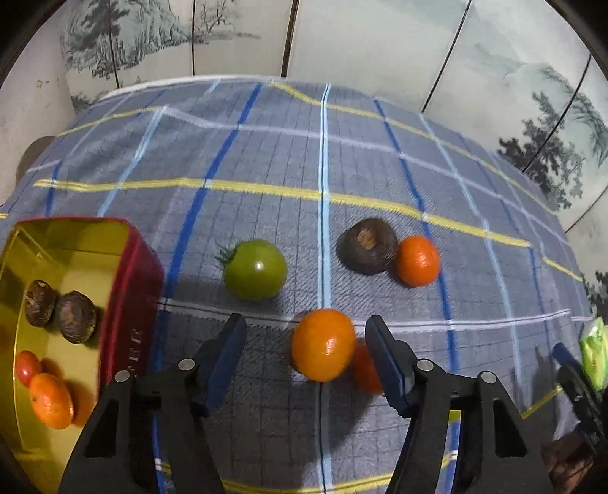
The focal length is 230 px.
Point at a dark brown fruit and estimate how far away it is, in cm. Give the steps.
Pixel: (366, 249)
Opposite edges: (351, 226), (386, 268)
Span in the image = √((386 - 351)² + (268 - 226)²) = 55 px
True span ≈ 3.8 cm
Distance = focal length × true span / span in the image = 230 × 3.8 / 55 = 15.9 cm
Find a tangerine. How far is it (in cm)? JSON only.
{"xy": [323, 340], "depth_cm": 10.7}
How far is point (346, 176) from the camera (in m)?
0.218
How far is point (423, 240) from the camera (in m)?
0.154
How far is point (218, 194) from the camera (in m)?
0.182
